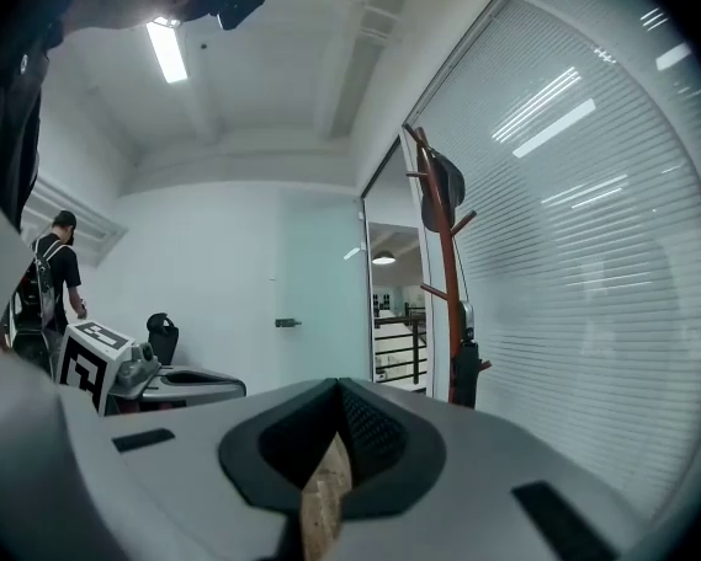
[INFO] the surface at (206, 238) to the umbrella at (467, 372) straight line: 2.00 m
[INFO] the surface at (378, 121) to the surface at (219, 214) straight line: 1.67 m
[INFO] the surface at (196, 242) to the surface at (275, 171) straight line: 1.07 m
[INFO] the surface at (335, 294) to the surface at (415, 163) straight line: 1.19 m
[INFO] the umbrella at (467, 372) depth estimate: 0.38 m
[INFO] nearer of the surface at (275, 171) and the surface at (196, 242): The surface at (196, 242)
